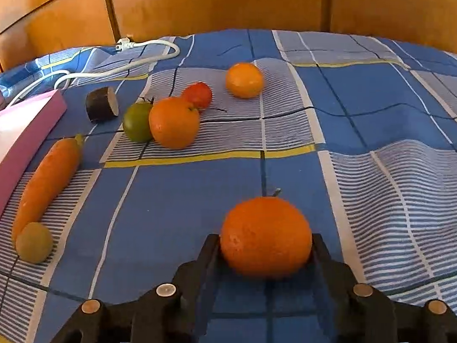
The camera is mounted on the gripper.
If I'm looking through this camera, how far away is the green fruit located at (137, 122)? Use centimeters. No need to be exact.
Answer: ~18 cm.
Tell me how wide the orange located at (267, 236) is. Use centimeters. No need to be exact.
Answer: ~4 cm.
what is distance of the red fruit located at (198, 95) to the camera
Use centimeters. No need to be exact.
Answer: ~21 cm.
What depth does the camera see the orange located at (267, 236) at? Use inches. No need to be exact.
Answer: ~4 in.
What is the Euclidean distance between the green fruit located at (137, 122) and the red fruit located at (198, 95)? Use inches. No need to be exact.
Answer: ~2 in.
